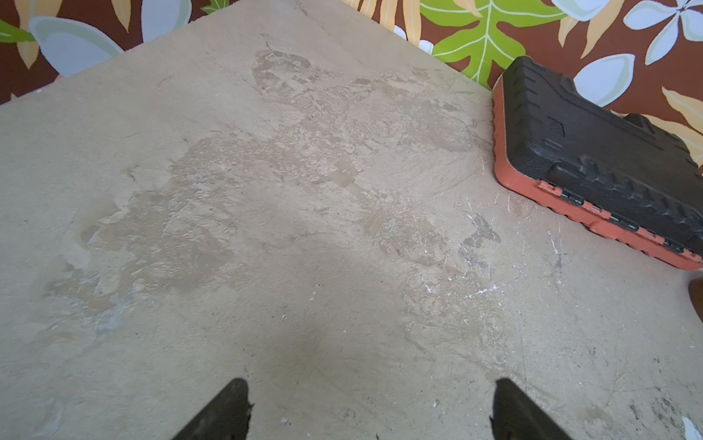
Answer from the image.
### Length of the straight line joining the spot at pixel (359, 283) and the spot at pixel (153, 318), in millimeters? No need to be exact.
124 millimetres

### i need the depth for the spot at pixel (697, 122)
Measure in millimeters. No need to be exact.
369 millimetres

### the spot at pixel (130, 116) further from lens than the spot at pixel (584, 32)
True or false?
false

### Of the spot at pixel (92, 182) and the spot at pixel (153, 318), which one is farther from the camera?
the spot at pixel (92, 182)

### Would you say the spot at pixel (359, 283) is behind the spot at pixel (376, 35), depth-wise, from the camera's view? True or false?
false

